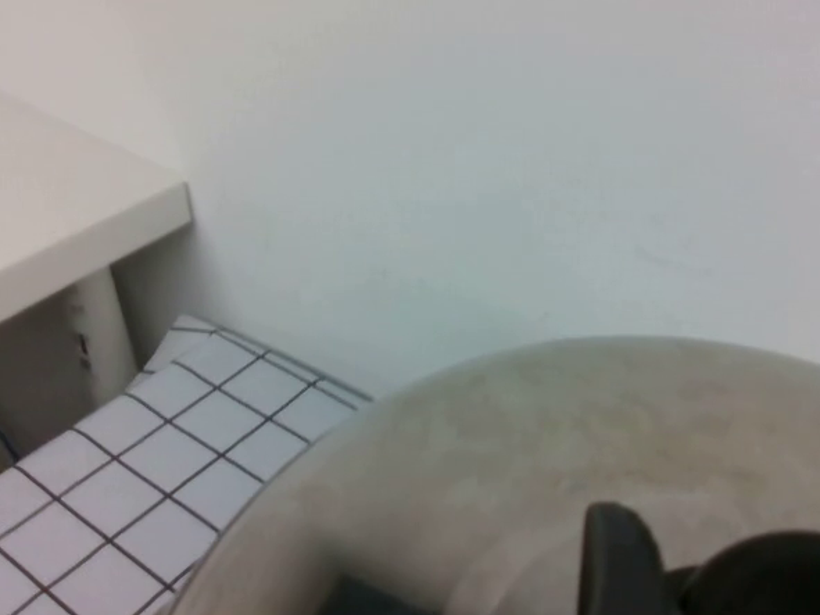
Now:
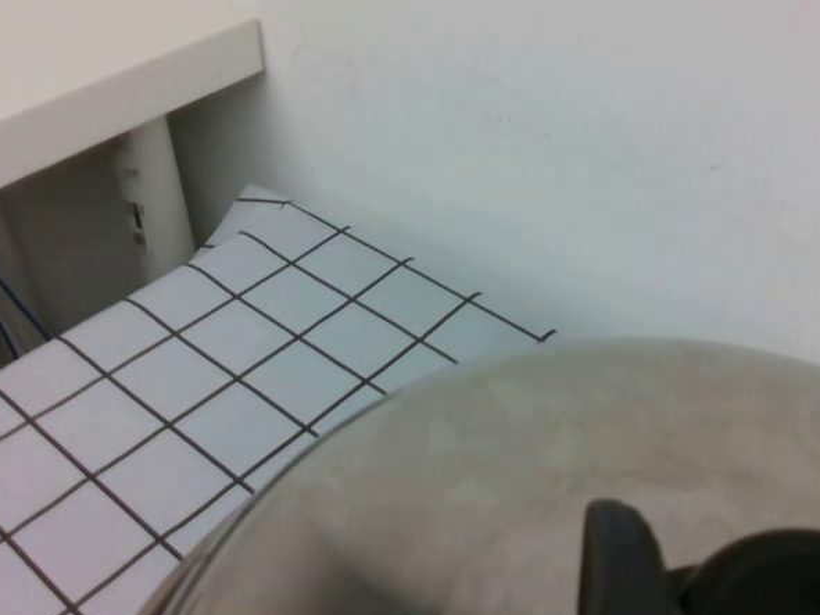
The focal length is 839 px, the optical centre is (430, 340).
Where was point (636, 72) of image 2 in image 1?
[478, 245]
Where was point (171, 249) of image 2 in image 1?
[114, 371]
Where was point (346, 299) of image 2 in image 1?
[263, 418]
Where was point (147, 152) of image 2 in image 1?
[91, 291]
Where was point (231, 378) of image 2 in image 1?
[162, 495]
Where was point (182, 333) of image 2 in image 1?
[121, 457]
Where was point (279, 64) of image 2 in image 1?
[205, 215]
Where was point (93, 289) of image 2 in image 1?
[43, 404]
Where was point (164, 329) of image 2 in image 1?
[105, 454]
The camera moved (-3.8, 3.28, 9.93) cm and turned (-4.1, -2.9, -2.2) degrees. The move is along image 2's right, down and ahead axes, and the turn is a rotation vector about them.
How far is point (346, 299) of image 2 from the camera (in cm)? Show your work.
Same point in image 1: (263, 418)
Lens distortion: small
With the camera's turn undone = (263, 418) rotated by (4.1, 2.9, 2.2) degrees = (306, 352)
Disparity in y = 352 − 299 = 53 px
Pixels from centre = 352 − 340 = 12 px
Depth = (focal length × move down − pixels from centre × move ahead) ÷ disparity = (839 × 3.28 − 12 × 9.93) ÷ 53 = (2751.92 − 119.16) ÷ 53 = 2632.76 ÷ 53 = 49.7 cm
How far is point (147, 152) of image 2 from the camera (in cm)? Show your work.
Same point in image 1: (91, 291)
Lens distortion: small
With the camera's turn undone = (91, 291) rotated by (4.1, 2.9, 2.2) degrees = (140, 220)
Disparity in y = 220 − 152 = 68 px
Pixels from centre = 220 − 340 = -120 px
Depth = (focal length × move down − pixels from centre × move ahead) ÷ disparity = (839 × 3.28 − (-120) × 9.93) ÷ 68 = (2751.92 − (-1191.6)) ÷ 68 = 3943.52 ÷ 68 = 58.0 cm
